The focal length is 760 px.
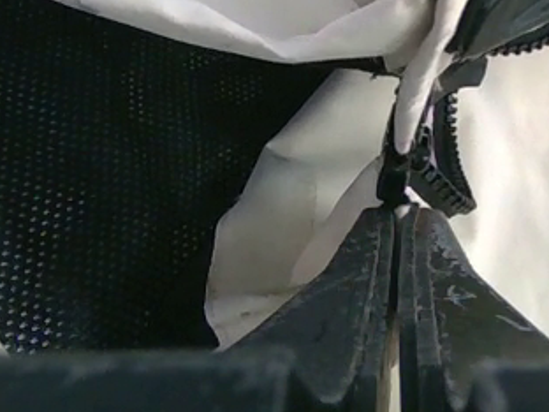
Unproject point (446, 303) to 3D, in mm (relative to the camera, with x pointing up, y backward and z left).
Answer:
(-12, -92, -21)

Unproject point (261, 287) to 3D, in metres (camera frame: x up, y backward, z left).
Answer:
(-0.021, -0.203, 0.002)

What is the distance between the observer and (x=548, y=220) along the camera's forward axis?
0.951 ft

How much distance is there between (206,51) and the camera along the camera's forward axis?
24.7cm

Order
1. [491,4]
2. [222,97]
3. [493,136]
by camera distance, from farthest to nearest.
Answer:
[493,136]
[222,97]
[491,4]

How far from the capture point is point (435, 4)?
0.374 feet

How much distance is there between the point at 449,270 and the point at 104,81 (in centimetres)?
14.5

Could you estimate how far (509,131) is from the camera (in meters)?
0.302

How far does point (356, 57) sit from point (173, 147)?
10.9cm

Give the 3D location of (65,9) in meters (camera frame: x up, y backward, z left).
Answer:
(0.057, -0.228, 0.059)

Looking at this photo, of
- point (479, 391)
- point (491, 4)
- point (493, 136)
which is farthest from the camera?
point (493, 136)

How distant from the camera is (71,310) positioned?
0.190 metres

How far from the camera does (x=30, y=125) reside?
207mm

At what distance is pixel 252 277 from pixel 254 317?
1.2cm

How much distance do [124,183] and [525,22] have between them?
0.121 metres

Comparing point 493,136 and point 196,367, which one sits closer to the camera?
point 196,367

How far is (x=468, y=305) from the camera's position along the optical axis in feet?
0.298

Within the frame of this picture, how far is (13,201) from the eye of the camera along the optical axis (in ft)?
0.640

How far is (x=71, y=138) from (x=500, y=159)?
6.37 inches

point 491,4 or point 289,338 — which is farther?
point 491,4

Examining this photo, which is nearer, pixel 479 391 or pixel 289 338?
pixel 479 391

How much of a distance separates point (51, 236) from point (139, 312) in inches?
1.09

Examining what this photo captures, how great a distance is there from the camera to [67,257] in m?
0.195
